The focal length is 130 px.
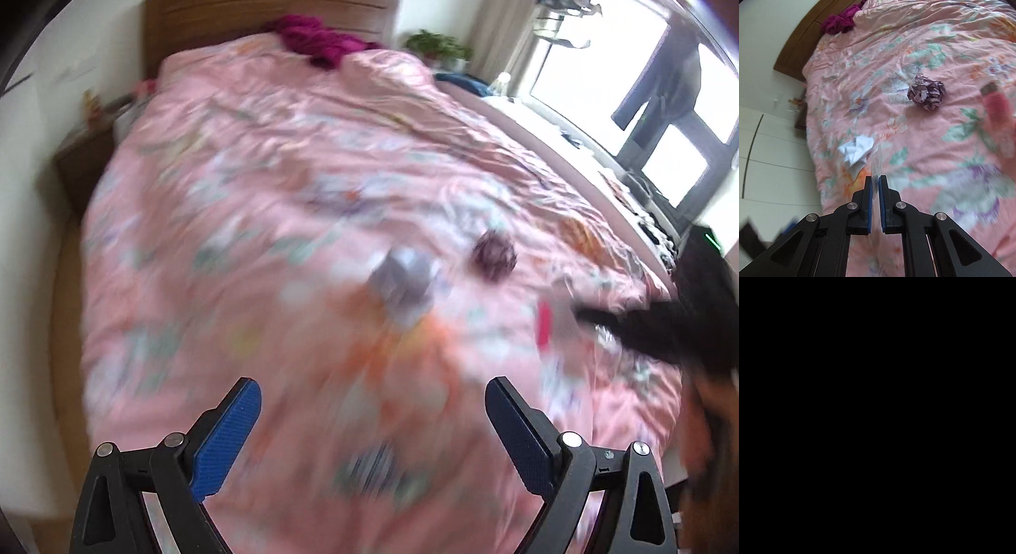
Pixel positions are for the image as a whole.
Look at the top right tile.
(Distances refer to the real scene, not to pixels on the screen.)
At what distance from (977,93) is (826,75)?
0.928 metres

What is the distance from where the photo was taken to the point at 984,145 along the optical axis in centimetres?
15.4

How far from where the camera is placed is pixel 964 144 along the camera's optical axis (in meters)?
0.168

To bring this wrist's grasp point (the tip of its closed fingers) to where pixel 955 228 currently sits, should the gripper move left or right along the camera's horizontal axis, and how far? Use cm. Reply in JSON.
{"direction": "right", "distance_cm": 4.6}

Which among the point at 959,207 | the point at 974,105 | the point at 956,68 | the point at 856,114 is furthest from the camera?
the point at 856,114

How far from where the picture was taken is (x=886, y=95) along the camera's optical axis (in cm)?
31.3

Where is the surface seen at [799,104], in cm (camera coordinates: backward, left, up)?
(-151.2, 105.9, 48.1)

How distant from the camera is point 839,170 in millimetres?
328

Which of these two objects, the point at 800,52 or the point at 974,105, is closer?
the point at 974,105

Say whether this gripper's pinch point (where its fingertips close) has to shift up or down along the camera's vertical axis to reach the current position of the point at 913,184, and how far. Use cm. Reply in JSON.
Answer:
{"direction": "down", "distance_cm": 2.2}

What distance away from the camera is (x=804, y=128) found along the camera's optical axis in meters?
1.497

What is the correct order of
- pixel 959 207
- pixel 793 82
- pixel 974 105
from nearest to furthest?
pixel 959 207 < pixel 974 105 < pixel 793 82

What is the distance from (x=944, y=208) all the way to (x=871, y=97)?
31.4 cm

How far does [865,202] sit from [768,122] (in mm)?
1960

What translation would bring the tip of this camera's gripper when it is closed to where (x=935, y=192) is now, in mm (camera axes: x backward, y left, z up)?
(-30, -83, -29)

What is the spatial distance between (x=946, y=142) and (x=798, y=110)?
5.878 ft

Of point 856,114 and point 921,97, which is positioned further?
point 856,114

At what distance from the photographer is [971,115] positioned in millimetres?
175

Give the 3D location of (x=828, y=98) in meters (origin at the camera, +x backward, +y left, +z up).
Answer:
(-0.654, 0.264, 0.222)

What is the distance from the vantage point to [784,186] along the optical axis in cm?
95.6

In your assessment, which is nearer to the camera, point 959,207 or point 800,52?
point 959,207

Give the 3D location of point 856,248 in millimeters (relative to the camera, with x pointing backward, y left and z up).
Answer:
(-303, 64, -348)

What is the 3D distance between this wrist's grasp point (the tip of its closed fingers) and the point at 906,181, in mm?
79

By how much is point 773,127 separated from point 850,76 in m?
1.512

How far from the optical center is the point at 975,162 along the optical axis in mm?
148

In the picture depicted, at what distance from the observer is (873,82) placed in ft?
1.240

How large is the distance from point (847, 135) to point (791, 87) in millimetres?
1606
